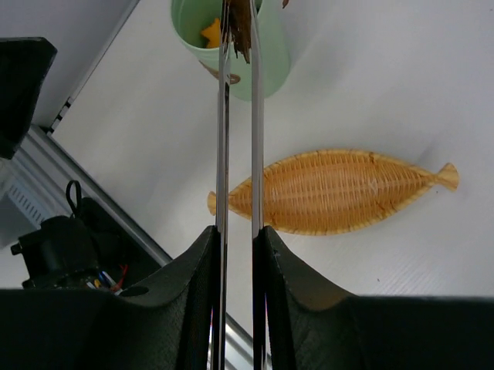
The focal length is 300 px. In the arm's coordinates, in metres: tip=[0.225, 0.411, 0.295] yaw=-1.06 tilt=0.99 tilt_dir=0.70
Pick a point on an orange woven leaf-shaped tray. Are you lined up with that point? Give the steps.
Orange woven leaf-shaped tray: pixel (340, 190)
Going straight down, the gripper lands at: (294, 221)
Offset right in the picture ≈ 0.057 m
Offset up in the picture ≈ 0.040 m
Picture right, in the arm's axes = (cos(yaw), sin(yaw)) = (cos(-1.06), sin(-1.06)) = (0.489, -0.872)
Picture up, in the arm's axes = (-sin(yaw), cos(yaw)) = (0.872, 0.489)
Move = offset right × picture right + offset up × picture up = 0.057 × (0.489, -0.872) + 0.040 × (0.872, 0.489) = (0.063, -0.030) m
Target = tip + move = (0.225, 0.411) + (0.063, -0.030) = (0.288, 0.381) m
Distance to move = √(0.063² + (-0.030)²) = 0.070 m
Lined up (within 0.02 m)? 0.070 ≥ 0.02, so no
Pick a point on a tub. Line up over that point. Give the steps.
Tub: pixel (267, 54)
Going straight down, the gripper lands at: (294, 221)
Offset right in the picture ≈ -0.023 m
Offset up in the picture ≈ 0.193 m
Picture right, in the arm's axes = (cos(yaw), sin(yaw)) = (cos(-1.06), sin(-1.06)) = (0.489, -0.872)
Picture up, in the arm's axes = (-sin(yaw), cos(yaw)) = (0.872, 0.489)
Move = offset right × picture right + offset up × picture up = -0.023 × (0.489, -0.872) + 0.193 × (0.872, 0.489) = (0.157, 0.114) m
Target = tip + move = (0.225, 0.411) + (0.157, 0.114) = (0.382, 0.525) m
Distance to move = √(0.157² + 0.114²) = 0.194 m
Already lined up (within 0.02 m)? 0.194 ≥ 0.02, so no
